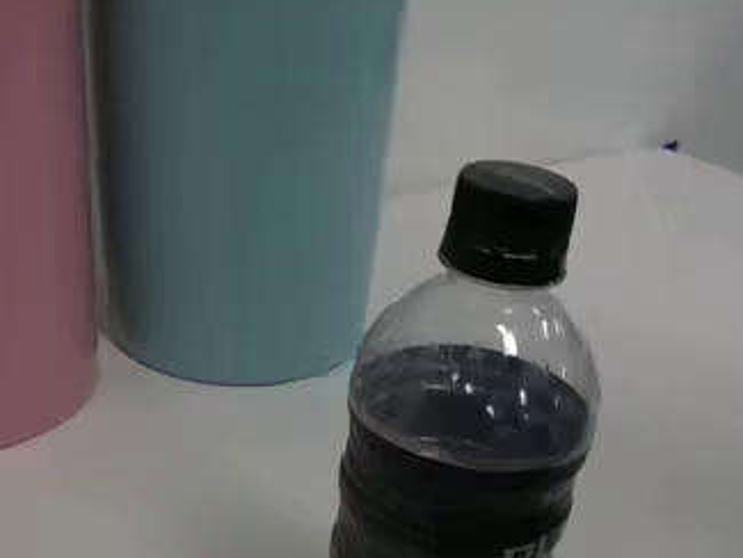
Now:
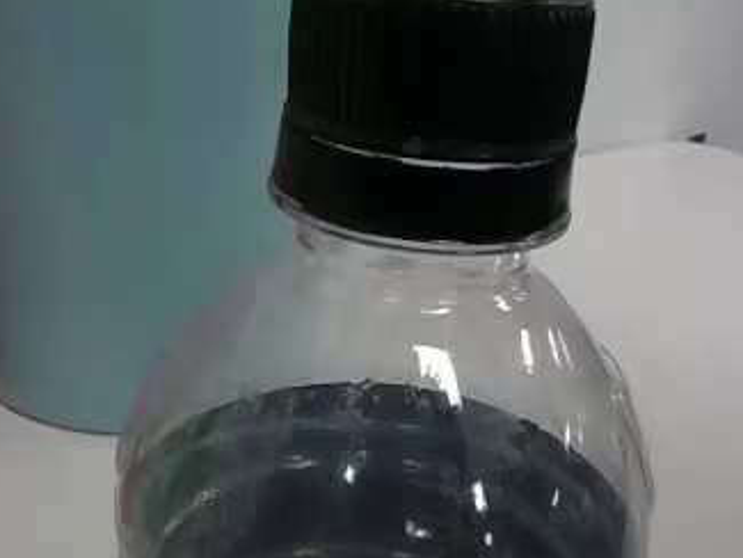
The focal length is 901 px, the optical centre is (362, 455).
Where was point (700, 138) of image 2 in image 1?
[673, 145]
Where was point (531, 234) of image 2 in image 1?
[549, 282]
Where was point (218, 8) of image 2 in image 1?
[323, 88]
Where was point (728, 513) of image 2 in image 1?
[670, 447]
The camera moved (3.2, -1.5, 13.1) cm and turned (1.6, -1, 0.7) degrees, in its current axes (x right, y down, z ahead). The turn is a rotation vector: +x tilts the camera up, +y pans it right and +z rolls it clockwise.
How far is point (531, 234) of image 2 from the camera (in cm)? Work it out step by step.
In image 1: (549, 282)
Lens distortion: small
With the camera's turn undone = (549, 282) rotated by (-1.6, 1, -0.7) degrees = (563, 305)
Parallax in y = 305 - 234 = 71 px
Pixels from centre = 305 - 455 = -150 px
Depth = (focal length * move down - pixels from centre * move ahead) / parallax = (901 * (-1.5) - (-150) * 13.1) / 71 = (-1351.5 - (-1965)) / 71 = 613.5 / 71 = 8.6 cm
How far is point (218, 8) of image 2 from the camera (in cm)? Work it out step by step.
In image 1: (323, 88)
Lens distortion: small
With the camera's turn undone = (323, 88) rotated by (-1.6, 1, -0.7) degrees = (335, 118)
Parallax in x = 335 - 218 = 117 px
Pixels from centre = 335 - 362 = -27 px
Depth = (focal length * move right - pixels from centre * move ahead) / parallax = (901 * 3.2 - (-27) * 13.1) / 117 = (2883.2 - (-353.7)) / 117 = 3236.9 / 117 = 27.7 cm
